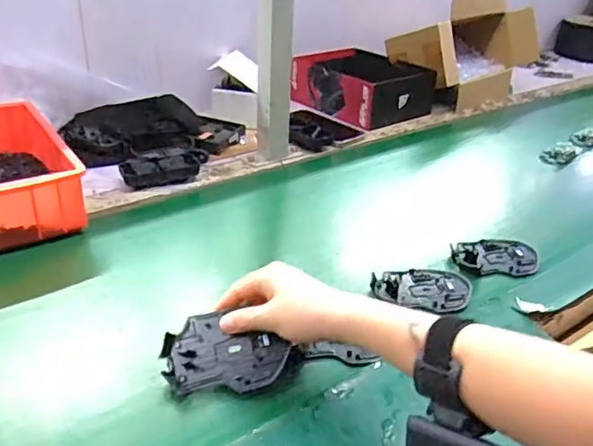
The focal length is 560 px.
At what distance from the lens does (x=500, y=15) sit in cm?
124.0

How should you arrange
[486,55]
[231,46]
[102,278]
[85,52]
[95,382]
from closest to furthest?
[95,382]
[102,278]
[85,52]
[231,46]
[486,55]

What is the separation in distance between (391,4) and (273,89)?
174.7 centimetres

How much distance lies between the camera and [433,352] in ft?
1.24

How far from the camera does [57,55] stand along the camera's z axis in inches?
36.20

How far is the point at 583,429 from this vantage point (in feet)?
1.02

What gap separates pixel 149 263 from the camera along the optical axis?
67.2 centimetres

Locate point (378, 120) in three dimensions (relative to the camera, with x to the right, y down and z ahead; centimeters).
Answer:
(16.6, -20.6, 112.2)

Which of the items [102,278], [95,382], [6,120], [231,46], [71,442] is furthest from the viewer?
[231,46]

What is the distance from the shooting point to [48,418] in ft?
1.53

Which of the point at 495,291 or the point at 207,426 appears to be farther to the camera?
the point at 495,291

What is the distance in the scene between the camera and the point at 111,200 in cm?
76.6

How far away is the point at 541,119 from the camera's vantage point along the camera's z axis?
1210 mm

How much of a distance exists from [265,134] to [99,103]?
0.32 meters

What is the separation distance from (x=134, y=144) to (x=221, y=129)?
160mm

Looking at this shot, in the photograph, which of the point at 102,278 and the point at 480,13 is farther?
the point at 480,13

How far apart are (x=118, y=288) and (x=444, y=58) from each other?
782 millimetres

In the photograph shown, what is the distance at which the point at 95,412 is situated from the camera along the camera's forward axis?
47.6cm

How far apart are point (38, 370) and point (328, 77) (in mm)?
794

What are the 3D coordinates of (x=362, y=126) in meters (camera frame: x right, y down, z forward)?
(0.123, -0.179, 1.033)

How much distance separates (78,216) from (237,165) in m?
0.28

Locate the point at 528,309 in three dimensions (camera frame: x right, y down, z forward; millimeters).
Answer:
(253, 94, 605)

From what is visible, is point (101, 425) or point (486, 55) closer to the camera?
point (101, 425)
